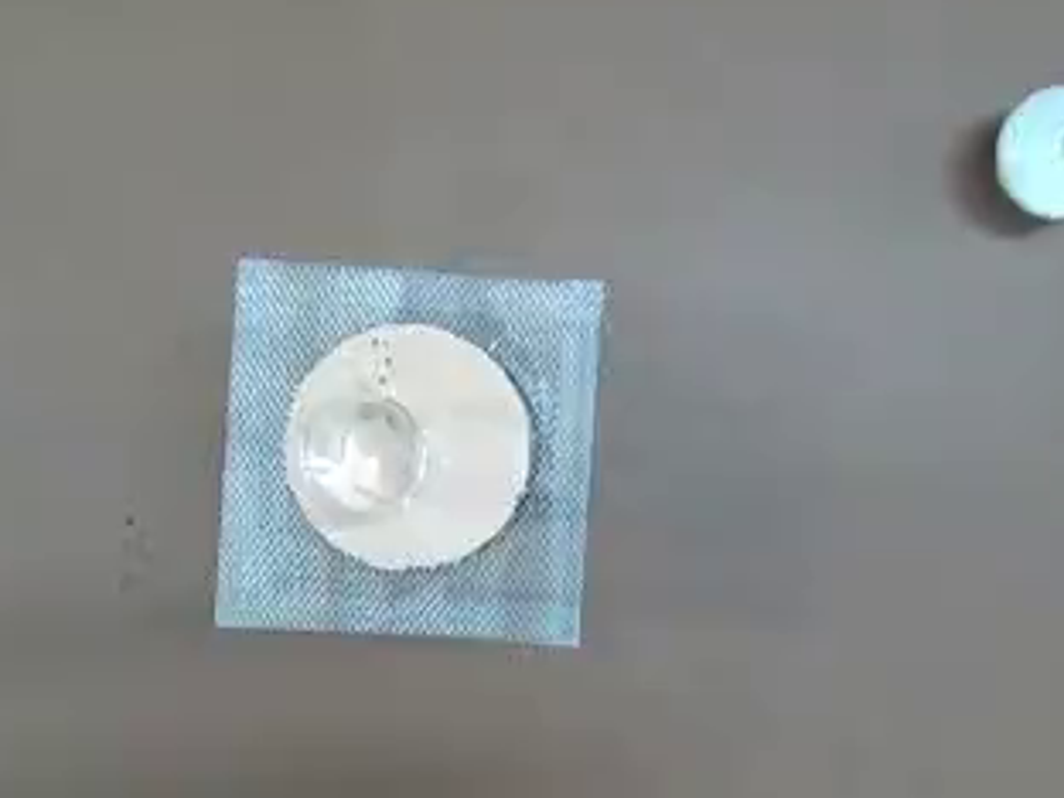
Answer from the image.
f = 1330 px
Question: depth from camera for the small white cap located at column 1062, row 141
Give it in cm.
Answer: ~53.1 centimeters.

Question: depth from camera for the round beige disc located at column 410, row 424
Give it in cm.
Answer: ~44.6 centimeters.

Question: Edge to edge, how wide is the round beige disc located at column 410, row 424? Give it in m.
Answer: ~0.083 meters.

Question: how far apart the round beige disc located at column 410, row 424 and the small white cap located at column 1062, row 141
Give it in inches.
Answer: ~11.6 inches.

